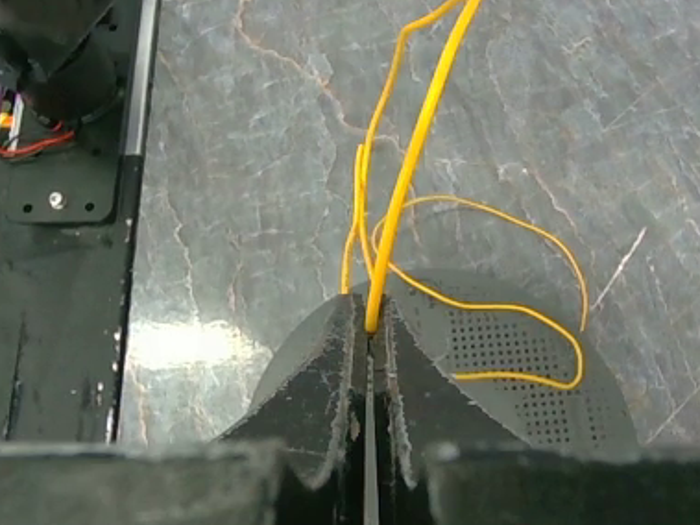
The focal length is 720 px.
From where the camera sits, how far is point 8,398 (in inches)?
17.30

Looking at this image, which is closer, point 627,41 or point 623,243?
point 623,243

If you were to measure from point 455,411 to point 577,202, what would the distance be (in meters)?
0.413

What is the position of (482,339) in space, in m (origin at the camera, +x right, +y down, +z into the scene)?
(0.070, 0.040, 0.378)

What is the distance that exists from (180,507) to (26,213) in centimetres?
48.8

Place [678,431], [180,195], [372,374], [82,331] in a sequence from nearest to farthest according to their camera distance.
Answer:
[372,374]
[678,431]
[82,331]
[180,195]

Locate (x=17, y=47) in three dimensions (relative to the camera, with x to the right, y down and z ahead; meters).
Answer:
(-0.179, -0.116, 0.389)

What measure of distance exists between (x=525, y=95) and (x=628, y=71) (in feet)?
0.260

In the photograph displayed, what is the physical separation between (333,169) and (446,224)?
85mm

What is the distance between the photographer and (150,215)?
47.9 cm

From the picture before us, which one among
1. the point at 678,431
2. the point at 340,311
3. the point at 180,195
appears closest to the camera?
the point at 340,311

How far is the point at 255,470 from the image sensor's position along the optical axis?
35mm

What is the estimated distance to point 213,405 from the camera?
43.8 centimetres

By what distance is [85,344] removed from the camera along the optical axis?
0.450 m

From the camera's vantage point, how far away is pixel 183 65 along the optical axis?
51.7 cm

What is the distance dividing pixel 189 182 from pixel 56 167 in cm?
8.7

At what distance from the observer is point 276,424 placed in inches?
3.38

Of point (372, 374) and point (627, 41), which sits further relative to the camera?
point (627, 41)

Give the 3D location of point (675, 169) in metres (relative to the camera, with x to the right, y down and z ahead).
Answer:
(0.221, -0.063, 0.479)

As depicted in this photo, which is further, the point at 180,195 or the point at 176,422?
the point at 180,195

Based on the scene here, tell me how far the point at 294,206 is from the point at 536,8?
237 mm

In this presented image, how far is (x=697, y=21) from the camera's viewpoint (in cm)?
51.8

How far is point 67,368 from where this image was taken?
446 millimetres
